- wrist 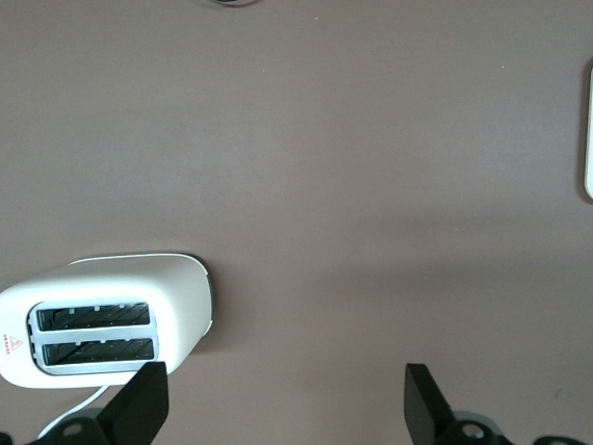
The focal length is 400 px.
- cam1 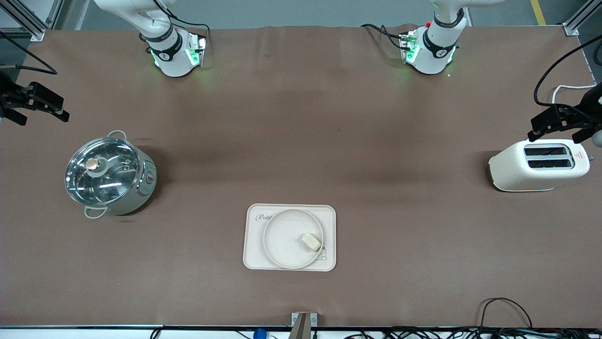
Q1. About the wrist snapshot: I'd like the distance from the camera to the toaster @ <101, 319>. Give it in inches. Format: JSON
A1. {"answer_in": 18.9}

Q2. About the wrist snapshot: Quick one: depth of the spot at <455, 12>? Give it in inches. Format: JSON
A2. {"answer_in": 22.5}

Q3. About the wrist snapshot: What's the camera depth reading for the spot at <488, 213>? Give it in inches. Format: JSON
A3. {"answer_in": 23.3}

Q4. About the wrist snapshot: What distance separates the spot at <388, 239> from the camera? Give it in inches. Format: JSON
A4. {"answer_in": 23.6}

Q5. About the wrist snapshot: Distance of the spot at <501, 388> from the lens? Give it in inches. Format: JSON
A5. {"answer_in": 24.0}

